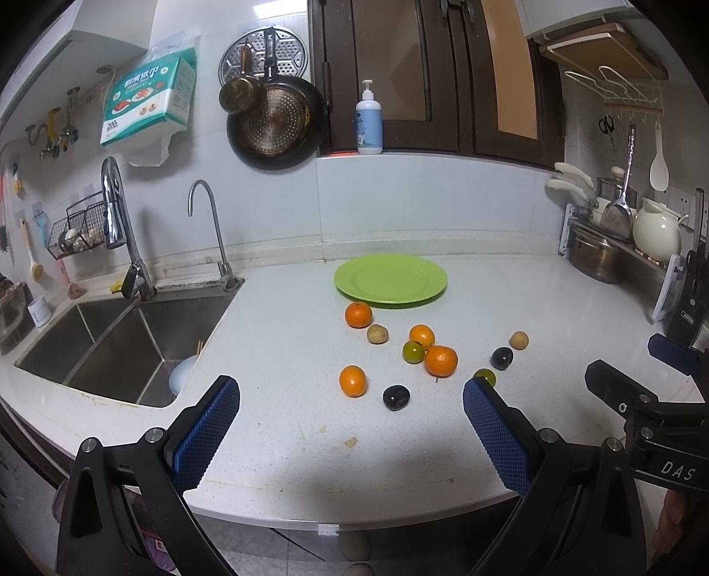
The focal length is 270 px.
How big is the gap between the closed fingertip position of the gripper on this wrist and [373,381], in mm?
195

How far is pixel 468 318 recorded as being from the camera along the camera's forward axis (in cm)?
41.2

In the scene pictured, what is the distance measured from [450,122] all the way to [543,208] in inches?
14.05

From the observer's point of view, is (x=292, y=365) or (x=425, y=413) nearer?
(x=425, y=413)

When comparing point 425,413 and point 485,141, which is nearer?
point 425,413

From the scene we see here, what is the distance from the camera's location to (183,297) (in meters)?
0.565

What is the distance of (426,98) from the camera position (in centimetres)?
53.8

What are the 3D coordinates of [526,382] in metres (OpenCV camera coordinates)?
(0.220, 0.103, 0.281)

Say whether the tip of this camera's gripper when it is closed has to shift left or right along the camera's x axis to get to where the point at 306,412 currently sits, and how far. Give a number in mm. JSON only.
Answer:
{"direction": "left", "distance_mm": 48}

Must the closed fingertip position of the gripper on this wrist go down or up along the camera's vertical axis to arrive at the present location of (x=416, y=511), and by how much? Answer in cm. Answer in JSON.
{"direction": "down", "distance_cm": 14.1}

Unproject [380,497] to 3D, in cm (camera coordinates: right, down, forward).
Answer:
(2.5, 16.8, 18.8)

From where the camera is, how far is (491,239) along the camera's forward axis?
0.641m

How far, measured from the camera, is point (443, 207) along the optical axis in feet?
2.012

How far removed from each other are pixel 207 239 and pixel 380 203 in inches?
17.63

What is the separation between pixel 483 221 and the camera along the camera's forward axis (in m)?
0.631

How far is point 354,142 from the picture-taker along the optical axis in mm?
586

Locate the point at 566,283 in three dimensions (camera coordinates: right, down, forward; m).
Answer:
(0.515, -0.041, 0.503)

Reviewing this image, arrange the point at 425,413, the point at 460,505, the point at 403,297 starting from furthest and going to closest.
1. the point at 403,297
2. the point at 425,413
3. the point at 460,505

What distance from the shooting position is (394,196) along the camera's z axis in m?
0.597

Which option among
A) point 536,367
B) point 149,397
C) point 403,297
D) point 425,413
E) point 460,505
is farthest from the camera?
point 149,397

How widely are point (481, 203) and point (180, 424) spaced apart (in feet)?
2.371

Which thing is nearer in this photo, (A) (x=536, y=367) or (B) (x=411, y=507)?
(B) (x=411, y=507)

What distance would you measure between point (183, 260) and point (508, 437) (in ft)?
2.555

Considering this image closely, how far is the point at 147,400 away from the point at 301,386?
517 millimetres

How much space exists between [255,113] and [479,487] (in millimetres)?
691

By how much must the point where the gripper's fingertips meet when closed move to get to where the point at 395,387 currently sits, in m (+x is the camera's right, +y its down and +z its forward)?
(0.047, 0.057, 0.144)

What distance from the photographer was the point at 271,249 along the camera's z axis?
25.12 inches
